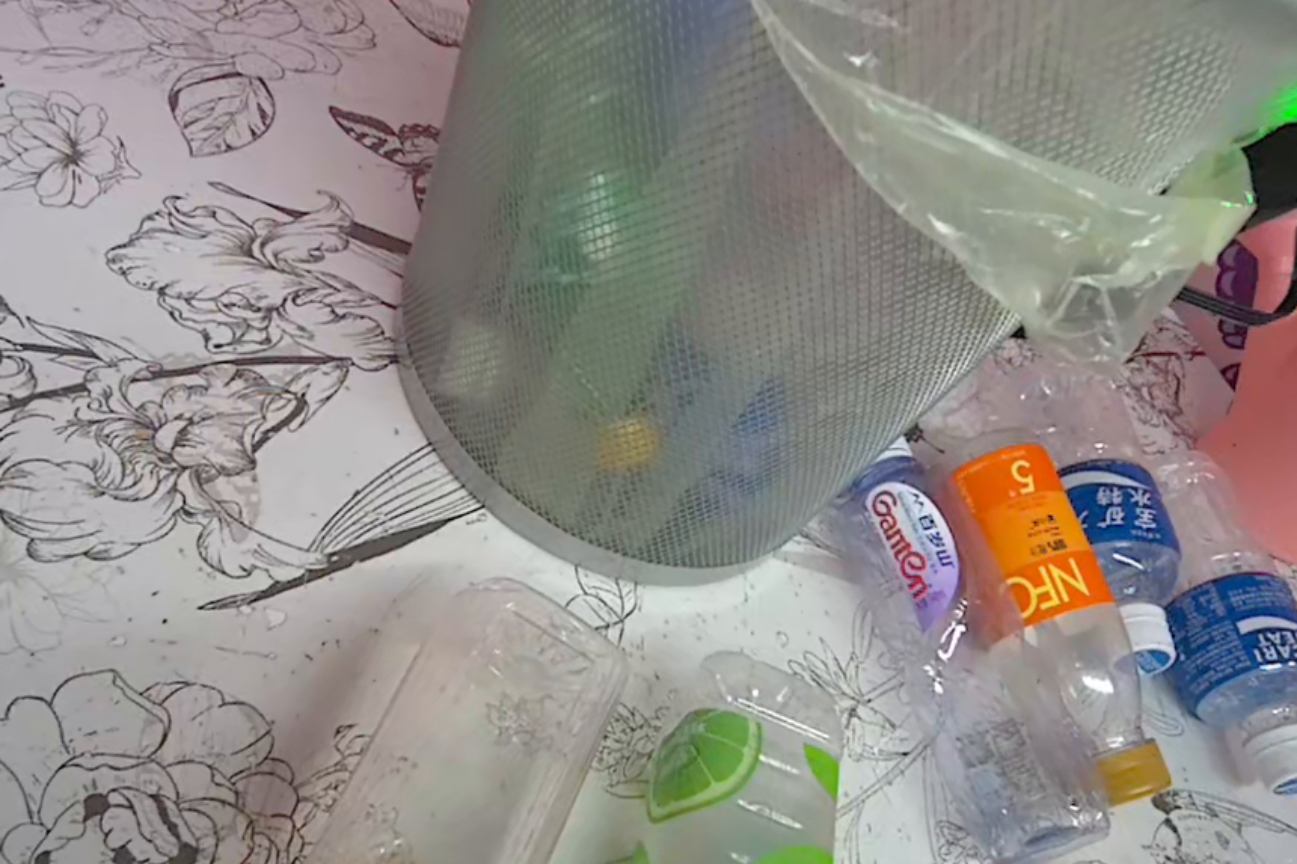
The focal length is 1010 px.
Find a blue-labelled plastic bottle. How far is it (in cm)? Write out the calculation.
Pixel: (1251, 665)
Endpoints: (1176, 660), (1294, 601)
Apparent size = √((1294 - 1176)² + (660 - 601)²) = 132 px
True size ≈ 6.0 cm
Distance = focal length × true size / apparent size = 1010 × 6.0 / 132 = 45.9 cm
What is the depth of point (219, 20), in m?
0.512
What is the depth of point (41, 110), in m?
0.432
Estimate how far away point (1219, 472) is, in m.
0.599
